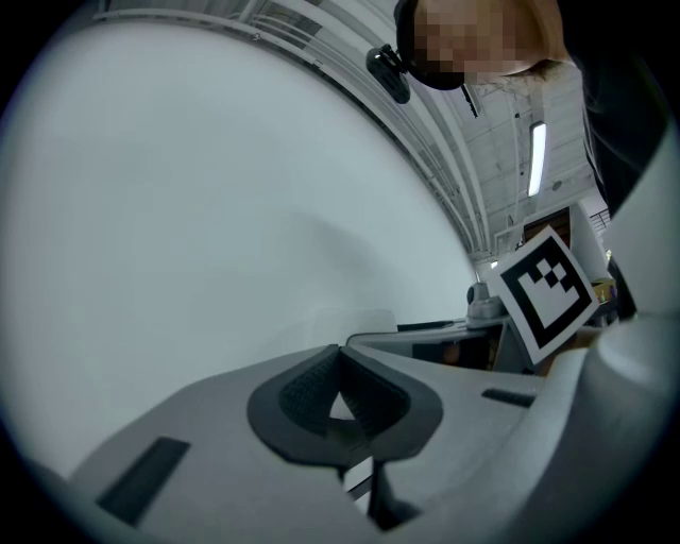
So which is further, the spot at pixel (477, 193) or the spot at pixel (362, 335)?
I think the spot at pixel (477, 193).
So which is further, the spot at pixel (465, 158) or the spot at pixel (431, 353)?
I think the spot at pixel (465, 158).
So which is further, the spot at pixel (381, 340) or the spot at pixel (447, 180)?
I think the spot at pixel (447, 180).
how far is it the spot at pixel (477, 193) to the spot at pixel (465, 158)
Just about 58.9 centimetres.
Guess how far the spot at pixel (431, 176) is from the lens.
It's roughly 127.7 centimetres from the lens.
